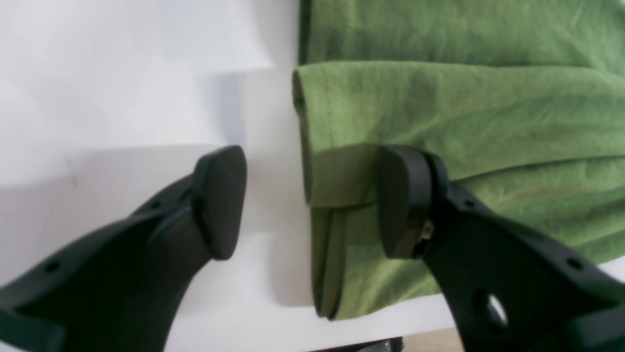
how far the T-shirt @ (439, 107) from the point at (411, 139)

16 mm

how far the point at (565, 53) from the point at (62, 243)

259 mm

how far the point at (441, 145) from the point at (43, 193)

176 mm

how far the point at (427, 318) from the point at (137, 138)

179 mm

